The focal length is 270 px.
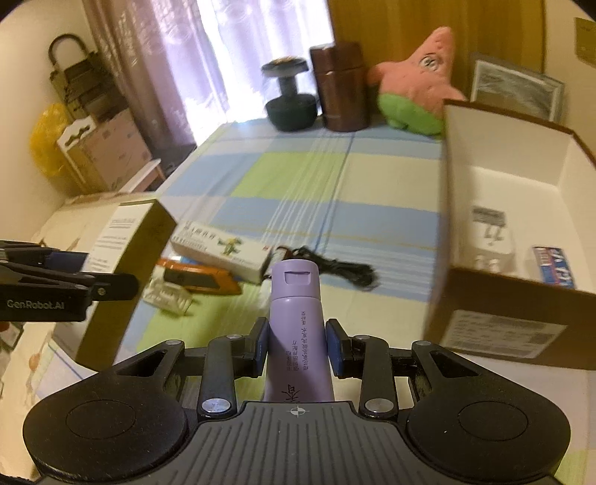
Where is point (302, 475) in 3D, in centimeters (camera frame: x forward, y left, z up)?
(3.8, -0.1, -3.8)

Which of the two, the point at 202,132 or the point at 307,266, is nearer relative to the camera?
the point at 307,266

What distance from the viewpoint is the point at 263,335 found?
0.393ft

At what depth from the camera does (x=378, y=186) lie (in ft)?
1.33

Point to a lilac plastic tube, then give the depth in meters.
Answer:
(296, 317), 0.128 meters

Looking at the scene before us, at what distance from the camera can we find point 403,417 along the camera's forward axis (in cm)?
5.4

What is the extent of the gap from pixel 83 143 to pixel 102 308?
5.166ft

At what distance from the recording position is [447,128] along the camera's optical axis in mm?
263

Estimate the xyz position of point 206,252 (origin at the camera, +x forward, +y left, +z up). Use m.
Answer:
(0.315, 0.106, 0.008)

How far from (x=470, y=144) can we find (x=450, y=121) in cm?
5.3

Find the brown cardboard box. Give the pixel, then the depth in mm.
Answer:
(522,321), 151 mm

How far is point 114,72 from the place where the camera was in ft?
4.73

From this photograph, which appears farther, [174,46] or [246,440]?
[174,46]

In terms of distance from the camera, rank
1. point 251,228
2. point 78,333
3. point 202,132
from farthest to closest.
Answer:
point 202,132, point 251,228, point 78,333

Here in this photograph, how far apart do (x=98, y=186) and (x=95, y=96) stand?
87.2cm

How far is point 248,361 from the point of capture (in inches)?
3.73

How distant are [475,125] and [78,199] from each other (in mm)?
2033

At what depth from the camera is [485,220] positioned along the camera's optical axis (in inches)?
10.68

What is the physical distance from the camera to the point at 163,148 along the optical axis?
190.7 centimetres
